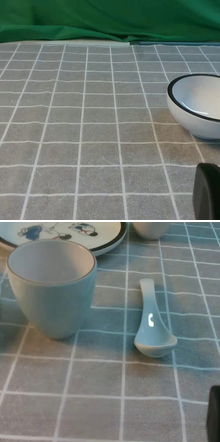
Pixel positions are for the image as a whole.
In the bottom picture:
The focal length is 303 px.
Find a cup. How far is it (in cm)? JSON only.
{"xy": [51, 286], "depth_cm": 23.7}
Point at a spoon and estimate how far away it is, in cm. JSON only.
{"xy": [151, 326], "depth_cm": 31.6}
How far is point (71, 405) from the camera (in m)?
0.248
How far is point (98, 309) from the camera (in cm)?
33.7
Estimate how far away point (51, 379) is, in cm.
26.4
